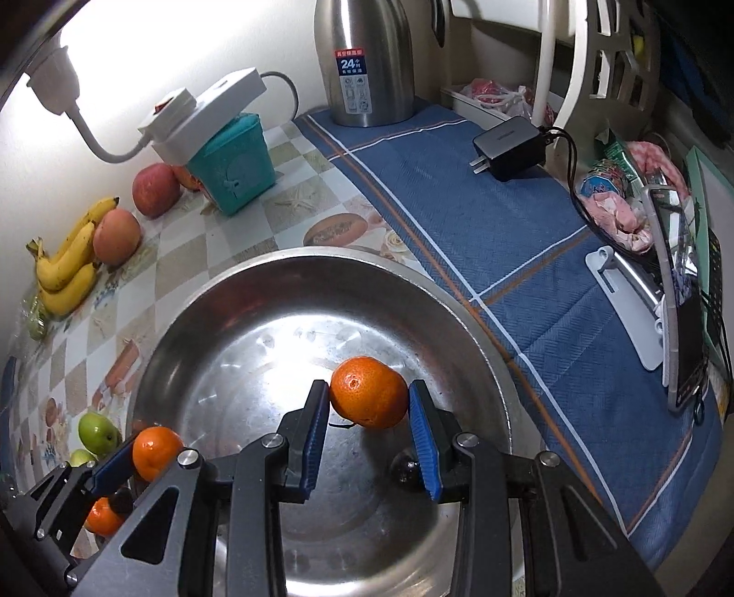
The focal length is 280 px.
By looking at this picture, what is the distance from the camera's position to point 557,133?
0.646 feet

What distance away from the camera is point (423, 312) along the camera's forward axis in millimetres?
151

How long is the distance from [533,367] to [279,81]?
0.484 metres

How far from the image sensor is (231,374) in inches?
6.80

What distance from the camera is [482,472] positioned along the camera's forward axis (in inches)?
2.42

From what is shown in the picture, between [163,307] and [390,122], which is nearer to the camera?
[163,307]

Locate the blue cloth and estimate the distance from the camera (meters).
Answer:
(528, 276), 0.181 meters

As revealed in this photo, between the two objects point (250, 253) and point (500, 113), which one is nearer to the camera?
point (250, 253)

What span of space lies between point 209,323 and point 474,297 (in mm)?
181

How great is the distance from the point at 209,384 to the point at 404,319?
139 millimetres

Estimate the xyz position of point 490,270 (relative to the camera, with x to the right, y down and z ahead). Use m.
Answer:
(0.089, -0.032, 0.187)

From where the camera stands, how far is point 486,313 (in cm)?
17.2

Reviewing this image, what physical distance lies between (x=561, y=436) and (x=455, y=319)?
0.101m

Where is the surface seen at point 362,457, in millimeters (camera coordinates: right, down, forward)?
(-2, 78, 142)

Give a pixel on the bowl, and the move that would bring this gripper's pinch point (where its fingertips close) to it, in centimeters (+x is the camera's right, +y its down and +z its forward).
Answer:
(275, 293), offset (-6.1, -5.1, 5.1)

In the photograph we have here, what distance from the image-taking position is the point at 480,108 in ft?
1.077

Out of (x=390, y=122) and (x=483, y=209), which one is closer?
(x=483, y=209)

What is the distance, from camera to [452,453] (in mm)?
74

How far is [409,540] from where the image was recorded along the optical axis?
0.114 m
